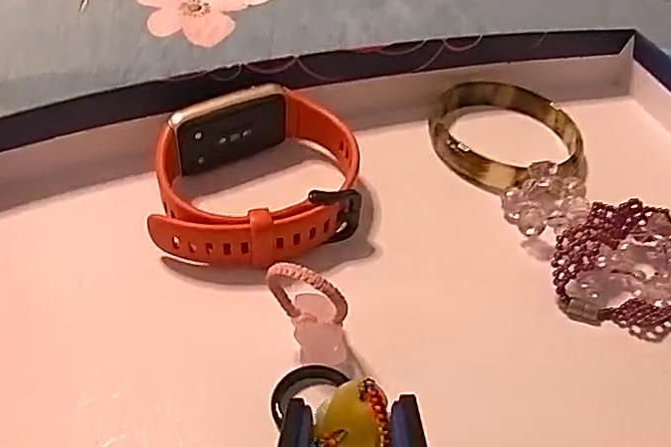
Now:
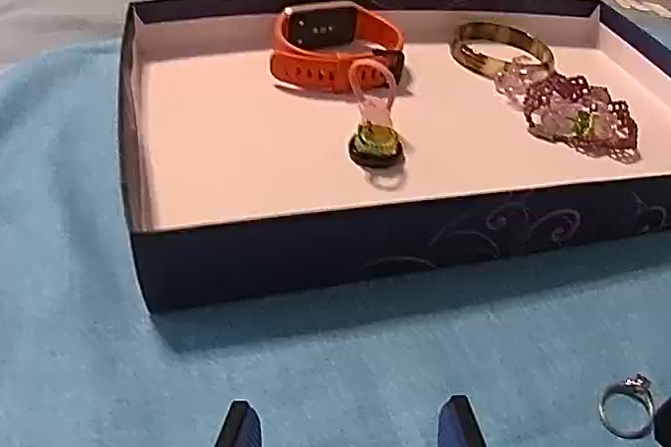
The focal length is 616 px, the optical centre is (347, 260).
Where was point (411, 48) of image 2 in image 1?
[372, 144]
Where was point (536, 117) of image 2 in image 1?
[573, 289]
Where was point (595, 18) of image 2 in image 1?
[627, 55]
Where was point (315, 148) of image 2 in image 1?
[225, 405]
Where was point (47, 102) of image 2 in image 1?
out of view
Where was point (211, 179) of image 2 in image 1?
out of view
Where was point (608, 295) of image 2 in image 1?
out of view
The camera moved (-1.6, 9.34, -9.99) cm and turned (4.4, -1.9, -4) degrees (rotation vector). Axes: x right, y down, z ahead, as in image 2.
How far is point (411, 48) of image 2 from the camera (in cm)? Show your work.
Same point in image 1: (372, 144)
Lens distortion: too large to triangulate
Depth ≈ 33.3 cm
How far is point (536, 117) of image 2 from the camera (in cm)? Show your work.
Same point in image 1: (573, 289)
Lens distortion: too large to triangulate
Depth ≈ 27.8 cm
